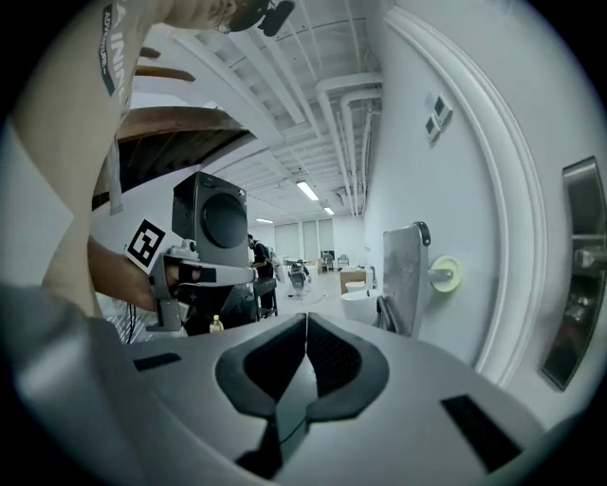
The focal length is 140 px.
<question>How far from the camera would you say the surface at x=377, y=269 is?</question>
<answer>109.8 inches</answer>
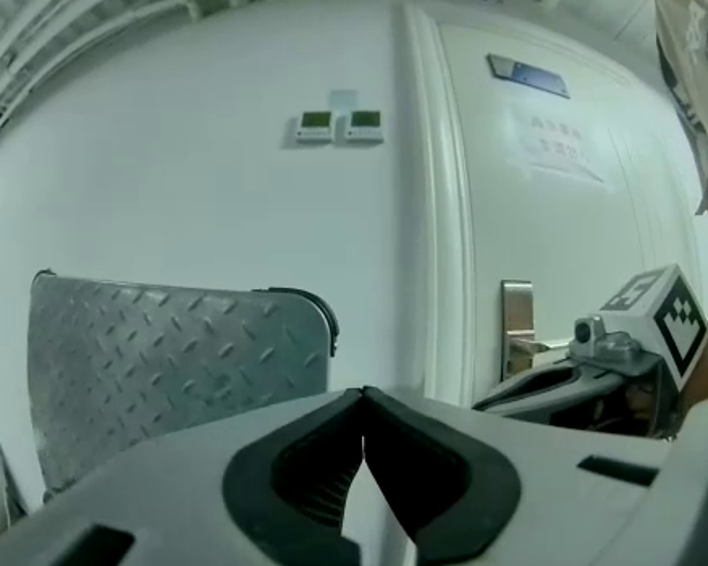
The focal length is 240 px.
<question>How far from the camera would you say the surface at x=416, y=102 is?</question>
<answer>18.3 inches</answer>
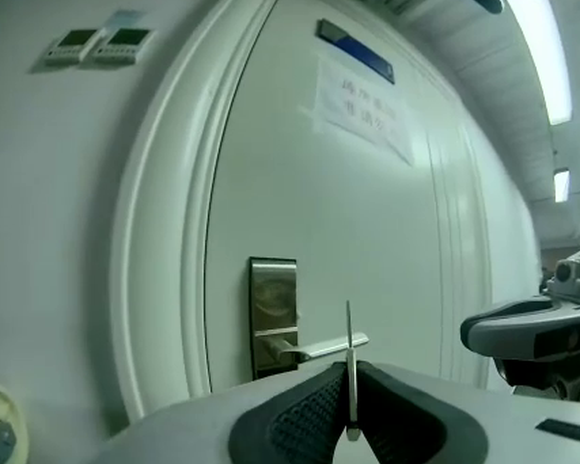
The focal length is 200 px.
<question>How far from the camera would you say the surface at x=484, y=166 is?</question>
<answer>32.9 inches</answer>
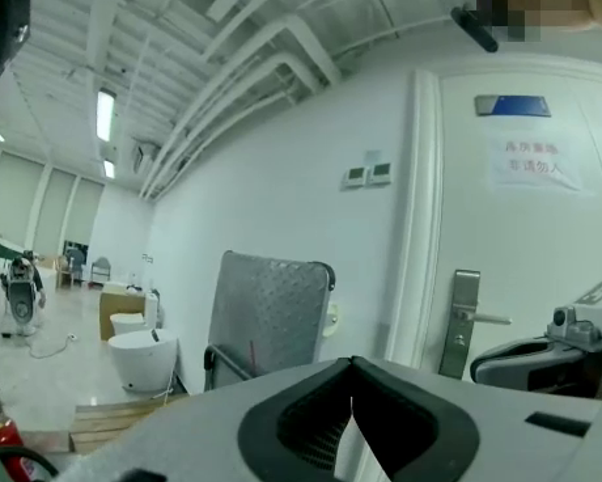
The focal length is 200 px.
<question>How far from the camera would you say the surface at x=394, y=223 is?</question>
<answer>24.2 inches</answer>
